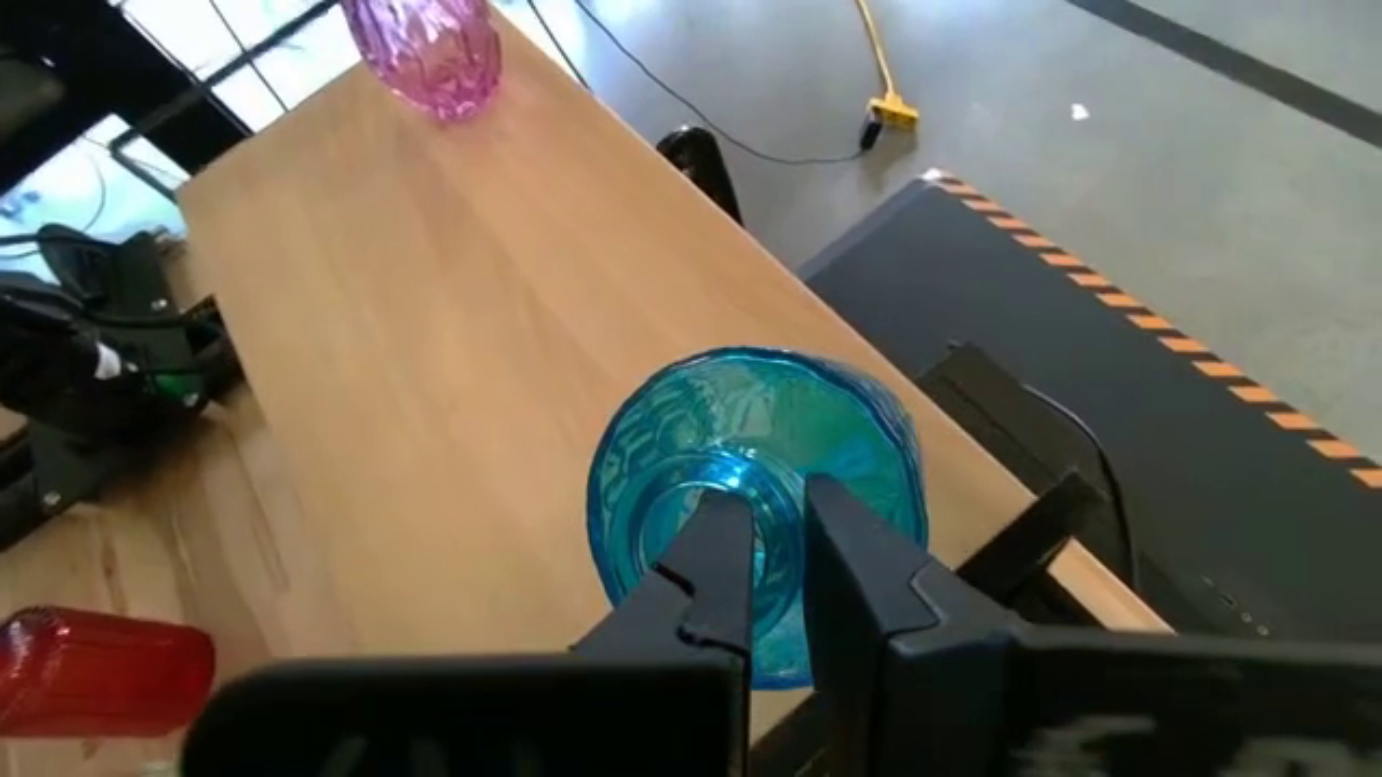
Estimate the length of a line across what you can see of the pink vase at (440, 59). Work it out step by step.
Physical size ≈ 5.8 cm
Edges: (366, 59), (499, 59)
Size in the image = 499 - 366 = 133 px
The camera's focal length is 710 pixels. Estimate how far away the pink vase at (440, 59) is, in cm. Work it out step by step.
Depth = focal length * physical size / size in the image = 710 * 5.8 / 133 = 31.0 cm
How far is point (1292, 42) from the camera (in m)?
1.39
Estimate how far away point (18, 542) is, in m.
0.48
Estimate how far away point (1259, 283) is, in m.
1.21
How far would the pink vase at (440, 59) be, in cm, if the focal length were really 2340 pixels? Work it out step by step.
Depth = focal length * physical size / size in the image = 2340 * 5.8 / 133 = 102.0 cm
